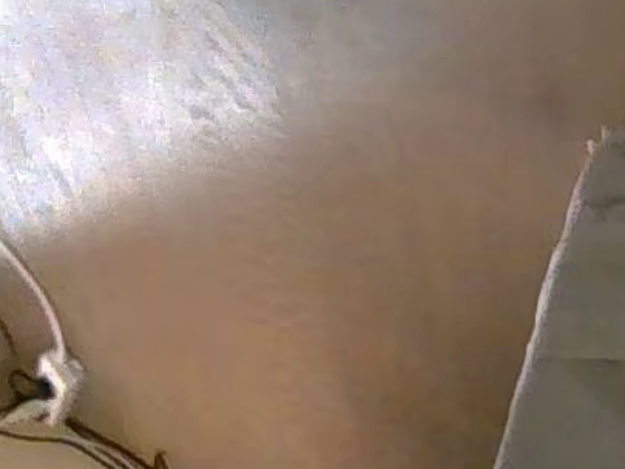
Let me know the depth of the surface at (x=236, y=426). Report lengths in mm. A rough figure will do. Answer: The estimated depth of the surface at (x=236, y=426) from the camera is 1182 mm.
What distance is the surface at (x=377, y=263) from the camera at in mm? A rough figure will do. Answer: The camera sees the surface at (x=377, y=263) at a depth of 795 mm.
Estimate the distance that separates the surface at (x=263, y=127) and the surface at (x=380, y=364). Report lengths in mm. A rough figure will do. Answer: The vector from the surface at (x=263, y=127) to the surface at (x=380, y=364) has a length of 222 mm.
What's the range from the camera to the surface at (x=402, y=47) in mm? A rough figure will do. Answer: Measured from the camera, the surface at (x=402, y=47) is 653 mm away.
